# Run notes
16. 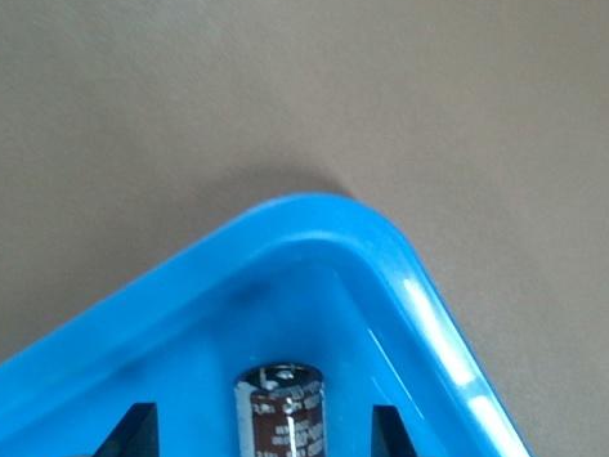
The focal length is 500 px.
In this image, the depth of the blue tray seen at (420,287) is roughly fifteen centimetres.
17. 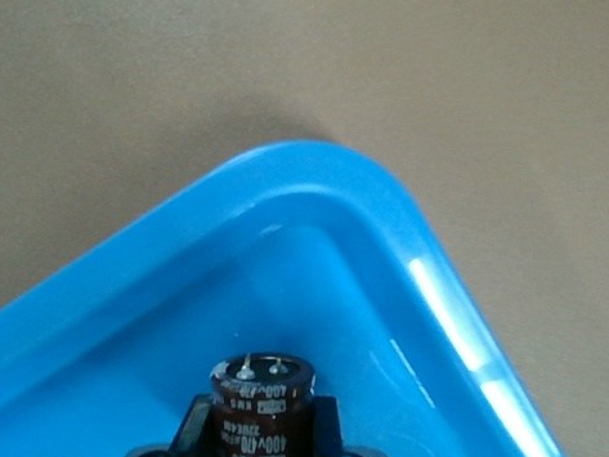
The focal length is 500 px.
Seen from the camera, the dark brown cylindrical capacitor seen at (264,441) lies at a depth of thirteen centimetres.
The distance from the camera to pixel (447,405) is sixteen centimetres.
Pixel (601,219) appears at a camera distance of seventeen centimetres.
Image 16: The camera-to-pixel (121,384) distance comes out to seventeen centimetres.
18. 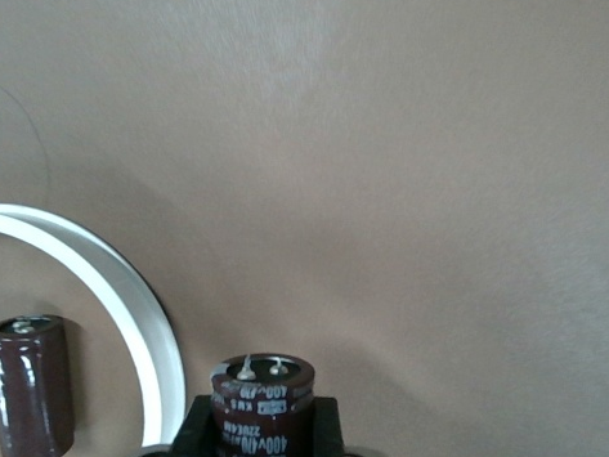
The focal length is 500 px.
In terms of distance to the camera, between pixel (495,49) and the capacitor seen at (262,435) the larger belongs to pixel (495,49).
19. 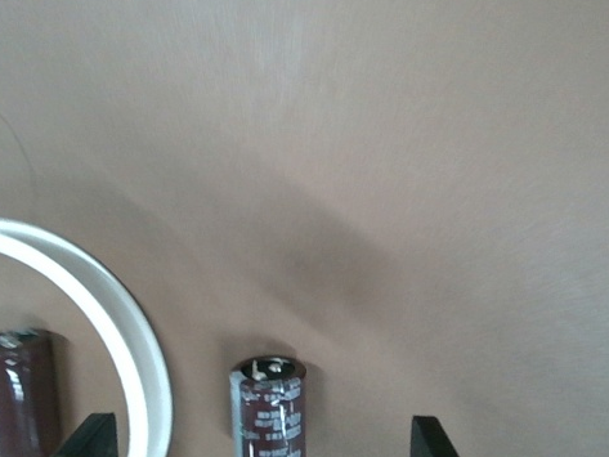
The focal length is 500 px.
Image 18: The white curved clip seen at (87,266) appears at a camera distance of nineteen centimetres.
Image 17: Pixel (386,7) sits sixteen centimetres from the camera.
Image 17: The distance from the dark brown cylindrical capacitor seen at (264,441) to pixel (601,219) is thirteen centimetres.
